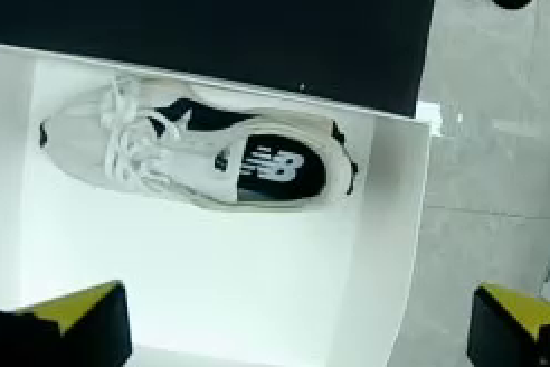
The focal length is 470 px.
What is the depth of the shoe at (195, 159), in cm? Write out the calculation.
Physical span ≈ 8.4 cm
Opposite edges: (188, 200), (207, 103)
Apparent span = sqrt((207 - 188)^2 + (200 - 103)^2) = 99 px
Distance from the camera = focal length * physical span / apparent span = 470 * 8.4 / 99 = 39.9 cm
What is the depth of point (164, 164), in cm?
37.6
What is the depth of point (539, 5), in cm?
128.1
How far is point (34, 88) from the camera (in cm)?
44.4
